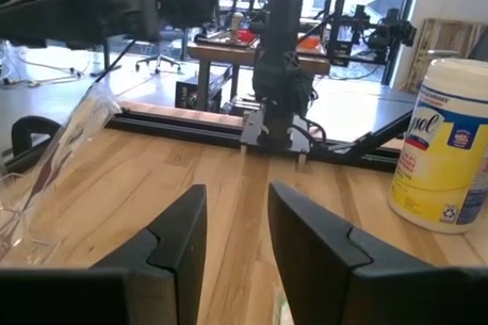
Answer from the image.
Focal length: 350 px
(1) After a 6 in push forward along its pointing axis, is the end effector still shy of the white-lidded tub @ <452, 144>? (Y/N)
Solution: Y.
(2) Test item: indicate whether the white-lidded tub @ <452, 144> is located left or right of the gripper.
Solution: Right.
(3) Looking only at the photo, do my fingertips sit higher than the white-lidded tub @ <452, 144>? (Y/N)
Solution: N.
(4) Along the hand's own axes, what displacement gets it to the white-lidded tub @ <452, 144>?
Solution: Right 10.9 in, down 3.6 in and forward 11.1 in.
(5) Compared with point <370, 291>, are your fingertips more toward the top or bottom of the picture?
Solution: Top.
